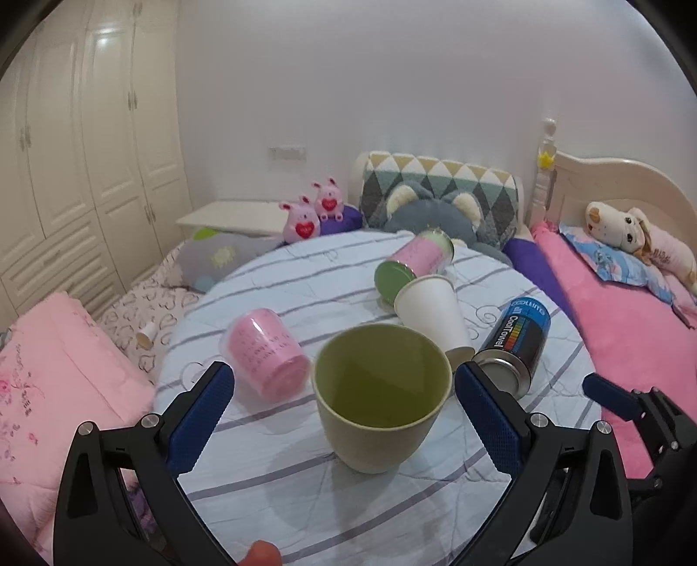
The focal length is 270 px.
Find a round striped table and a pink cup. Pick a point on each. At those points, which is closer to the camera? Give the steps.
Round striped table: at (305, 492), depth ≈ 15.2 cm
Pink cup: at (266, 357), depth ≈ 20.4 cm
Depths: 15.2 < 20.4
Answer: round striped table
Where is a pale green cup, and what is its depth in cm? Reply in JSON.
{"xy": [379, 394], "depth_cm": 18.9}
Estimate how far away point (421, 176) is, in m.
0.972
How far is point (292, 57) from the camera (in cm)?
96.0
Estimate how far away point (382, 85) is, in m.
0.936
